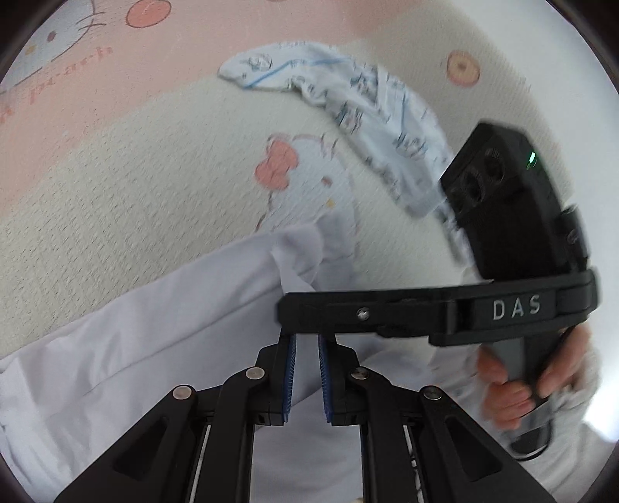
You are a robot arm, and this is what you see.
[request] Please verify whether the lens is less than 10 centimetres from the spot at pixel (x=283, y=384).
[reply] yes
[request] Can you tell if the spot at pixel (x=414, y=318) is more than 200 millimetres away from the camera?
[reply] no
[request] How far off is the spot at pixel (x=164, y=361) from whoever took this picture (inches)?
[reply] 4.5 inches
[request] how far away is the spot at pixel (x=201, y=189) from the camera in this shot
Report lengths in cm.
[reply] 14.9 centimetres
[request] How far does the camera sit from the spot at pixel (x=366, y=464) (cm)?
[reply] 4.6 centimetres
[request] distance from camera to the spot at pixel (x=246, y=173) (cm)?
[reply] 16.9 centimetres
